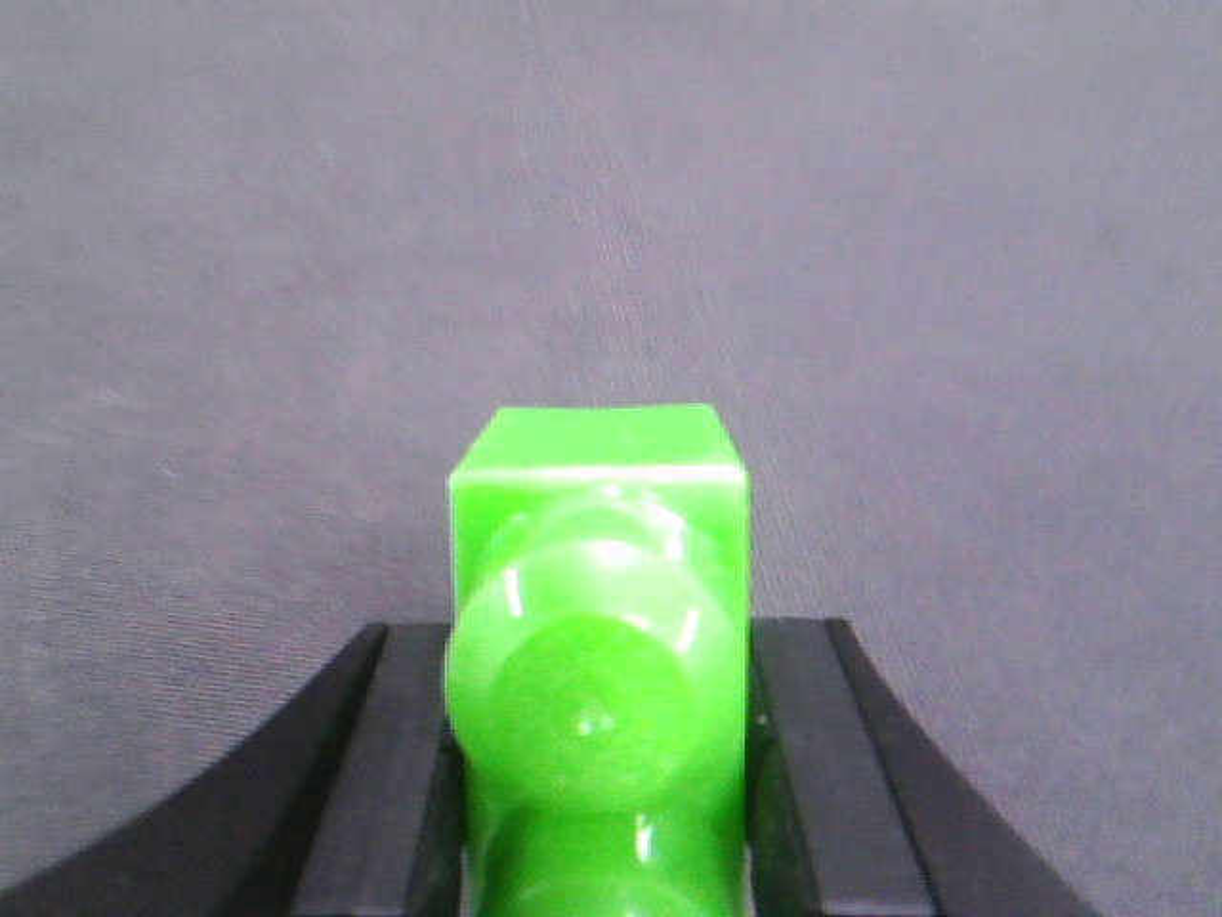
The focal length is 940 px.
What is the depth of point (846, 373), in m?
0.34
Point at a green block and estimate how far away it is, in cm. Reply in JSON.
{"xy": [596, 663], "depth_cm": 9.0}
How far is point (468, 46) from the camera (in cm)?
42.3
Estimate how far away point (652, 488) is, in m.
0.10
